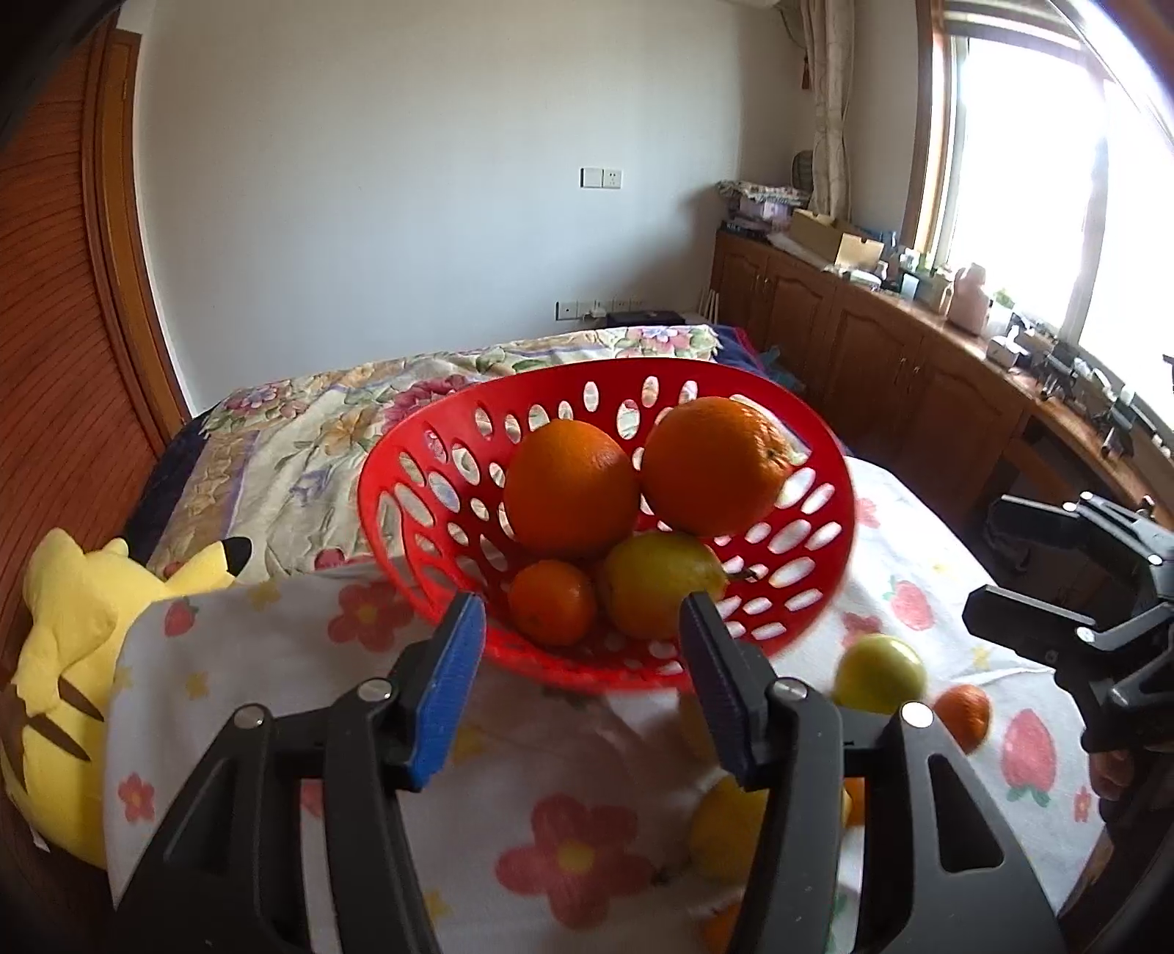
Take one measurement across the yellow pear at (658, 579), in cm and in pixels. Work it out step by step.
Real span ≈ 6.0 cm
Edge pixels: (611, 622), (701, 543)
Span in pixels = sqrt((701 - 611)^2 + (622 - 543)^2) = 120 px
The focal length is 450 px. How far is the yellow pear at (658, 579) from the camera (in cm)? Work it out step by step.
Distance from the camera = focal length * real span / span in pixels = 450 * 6.0 / 120 = 22.5 cm
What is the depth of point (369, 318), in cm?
160.3
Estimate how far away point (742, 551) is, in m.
0.252
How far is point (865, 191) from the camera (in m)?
1.272
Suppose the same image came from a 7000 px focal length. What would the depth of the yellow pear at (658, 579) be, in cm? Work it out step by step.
Distance from the camera = focal length * real span / span in pixels = 7000 * 6.0 / 120 = 350.0 cm
